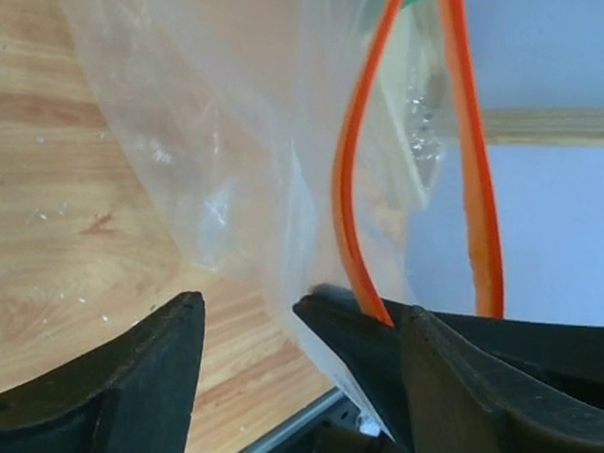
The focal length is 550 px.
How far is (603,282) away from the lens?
2.254 feet

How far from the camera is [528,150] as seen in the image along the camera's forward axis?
0.723 m

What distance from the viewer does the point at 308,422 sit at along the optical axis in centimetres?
55.2

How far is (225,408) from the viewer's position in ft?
1.450

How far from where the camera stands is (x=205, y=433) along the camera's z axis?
1.386 ft

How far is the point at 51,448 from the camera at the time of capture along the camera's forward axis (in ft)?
0.203

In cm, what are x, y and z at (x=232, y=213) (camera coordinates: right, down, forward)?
(-5.4, -0.9, 42.9)

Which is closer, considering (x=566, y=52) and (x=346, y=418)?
(x=346, y=418)

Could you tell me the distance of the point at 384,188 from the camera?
654mm

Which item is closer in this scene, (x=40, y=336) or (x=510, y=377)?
(x=510, y=377)

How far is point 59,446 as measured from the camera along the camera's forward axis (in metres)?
0.065

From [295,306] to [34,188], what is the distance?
0.575ft

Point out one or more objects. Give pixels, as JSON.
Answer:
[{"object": "clear bag", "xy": [223, 83]}]

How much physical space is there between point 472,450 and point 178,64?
33.5cm

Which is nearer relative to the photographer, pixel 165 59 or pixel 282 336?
pixel 165 59

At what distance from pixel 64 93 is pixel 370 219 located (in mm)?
414

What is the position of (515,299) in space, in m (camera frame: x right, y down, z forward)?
(0.292, 0.100, 0.747)

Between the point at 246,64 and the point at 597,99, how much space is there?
477 millimetres
